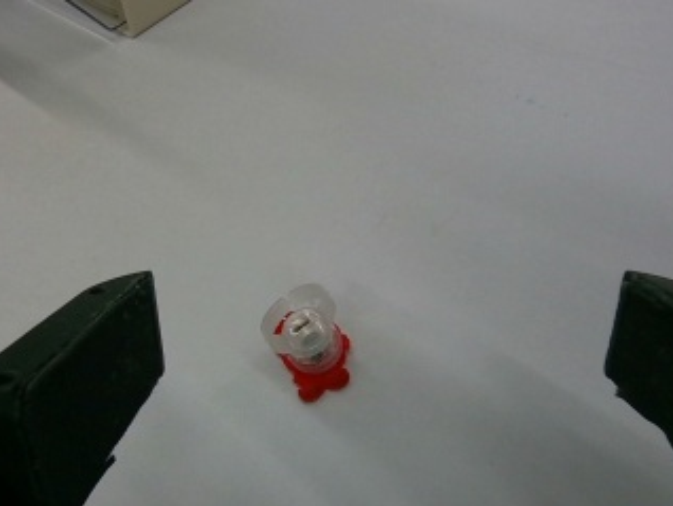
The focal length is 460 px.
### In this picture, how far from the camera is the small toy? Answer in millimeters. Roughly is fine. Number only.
126

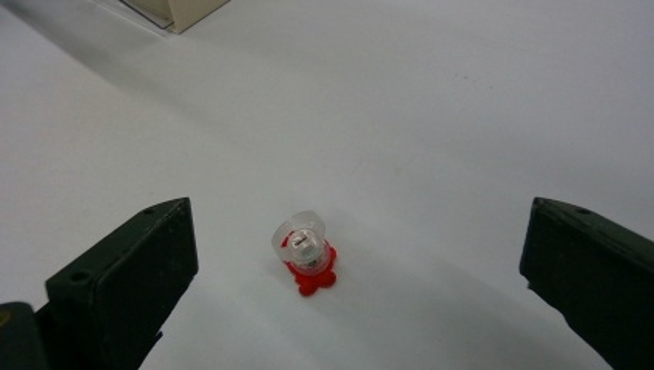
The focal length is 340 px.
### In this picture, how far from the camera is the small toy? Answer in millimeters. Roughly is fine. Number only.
127

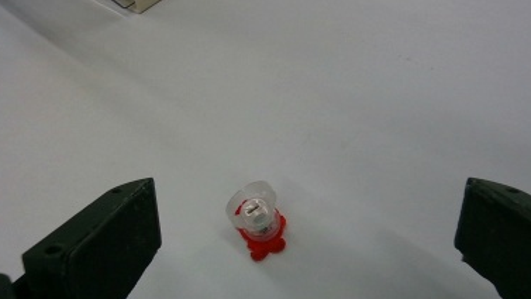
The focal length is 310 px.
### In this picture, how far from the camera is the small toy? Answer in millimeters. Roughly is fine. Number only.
122

